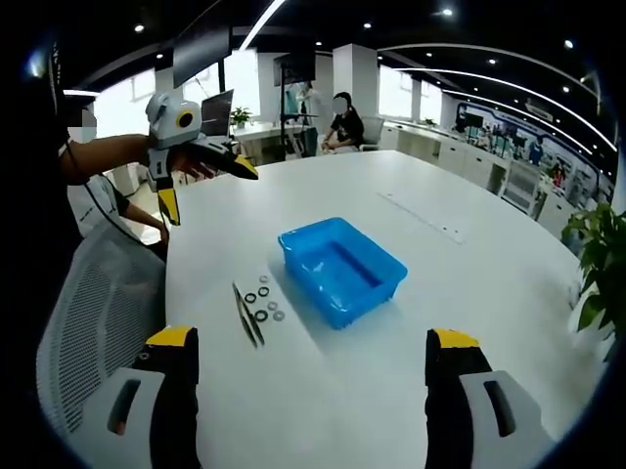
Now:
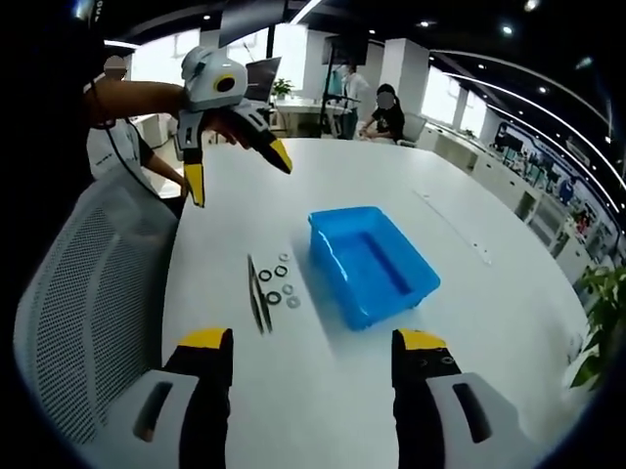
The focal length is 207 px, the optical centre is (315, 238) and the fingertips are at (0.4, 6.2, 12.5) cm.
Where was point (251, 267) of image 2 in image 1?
[237, 293]
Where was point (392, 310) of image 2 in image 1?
[369, 305]
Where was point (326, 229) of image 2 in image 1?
[295, 246]
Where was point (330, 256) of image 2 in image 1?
[302, 269]
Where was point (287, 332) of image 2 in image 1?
[277, 343]
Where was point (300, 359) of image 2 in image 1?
[293, 363]
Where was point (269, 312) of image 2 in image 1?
[259, 328]
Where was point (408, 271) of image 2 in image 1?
[377, 267]
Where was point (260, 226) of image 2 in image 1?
[239, 254]
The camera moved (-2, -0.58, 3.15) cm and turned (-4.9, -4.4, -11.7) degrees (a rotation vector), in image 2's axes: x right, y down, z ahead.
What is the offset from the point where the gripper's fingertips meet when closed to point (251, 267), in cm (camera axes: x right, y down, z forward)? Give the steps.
Match in image 1: (237, 293)
Lens distortion: small
With the camera's turn undone = (237, 293) rotated by (4.9, 4.4, 11.7) degrees = (248, 259)
Disparity in y = 259 - 267 = -8 px, too small to triangulate
Depth ≈ 27.2 cm
Right of the camera ≈ -8.7 cm
Down from the camera ≈ 3.9 cm
From the fingertips = (right, down, depth) - fingertips = (-8.7, 3.9, 27.2) - (0.4, 6.2, 12.5) = (-9.1, -2.3, 14.7) cm
Between the fingers? no
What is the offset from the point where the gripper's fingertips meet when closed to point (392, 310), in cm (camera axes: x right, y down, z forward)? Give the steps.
Match in image 1: (369, 305)
Lens distortion: too large to triangulate
Depth ≈ 19.0 cm
Right of the camera ≈ 7.8 cm
Down from the camera ≈ 7.3 cm
From the fingertips = (right, down, depth) - fingertips = (7.8, 7.3, 19.0) - (0.4, 6.2, 12.5) = (7.4, 1.1, 6.5) cm
Between the fingers? no
